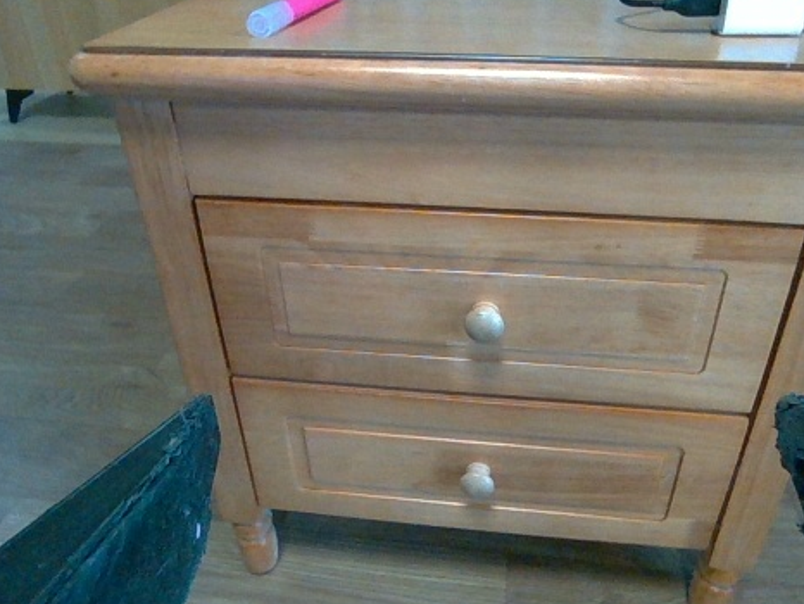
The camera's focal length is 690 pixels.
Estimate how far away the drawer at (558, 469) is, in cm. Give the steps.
Real span ≈ 37.5 cm
Endpoints: (247, 446), (729, 483)
Span in pixels = √((729 - 247)² + (483 - 446)²) = 483 px
Distance from the camera = focal length × real span / span in pixels = 690 × 37.5 / 483 = 53.6 cm
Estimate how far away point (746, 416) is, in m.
0.479
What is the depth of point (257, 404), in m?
0.525
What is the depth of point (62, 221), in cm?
131.5
